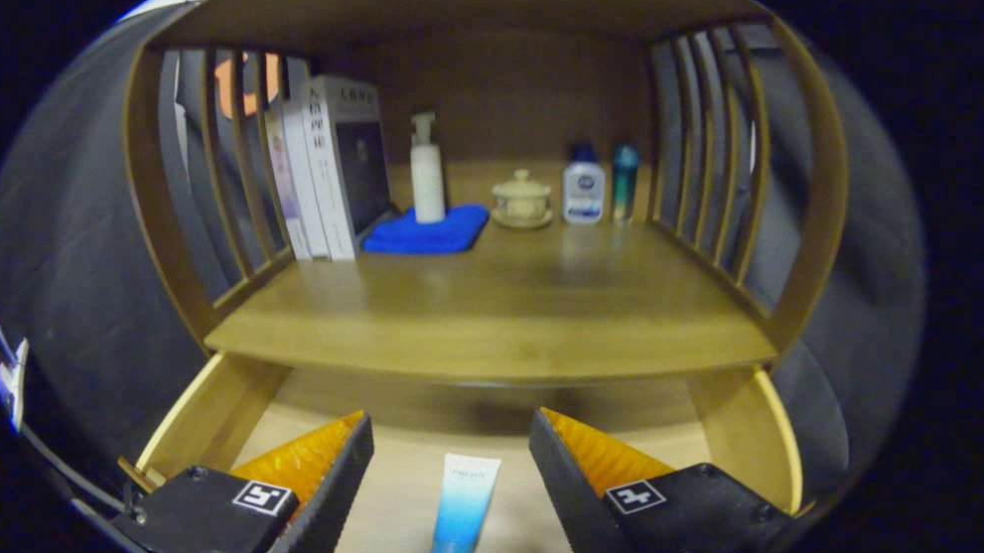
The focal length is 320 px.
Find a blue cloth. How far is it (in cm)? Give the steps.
Position in the image: (401, 238)
Opposite edges: (369, 235), (481, 227)
Size in the image = sqrt((481 - 369)^2 + (235 - 227)^2) = 112 px
Real size ≈ 14.5 cm
Depth = focal length * real size / size in the image = 320 * 14.5 / 112 = 41.4 cm
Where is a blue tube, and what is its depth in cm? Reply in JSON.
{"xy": [468, 472], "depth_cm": 23.8}
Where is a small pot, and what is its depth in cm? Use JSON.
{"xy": [520, 194], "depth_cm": 38.8}
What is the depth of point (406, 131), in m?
0.421
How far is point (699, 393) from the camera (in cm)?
25.3
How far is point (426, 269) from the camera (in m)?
0.337
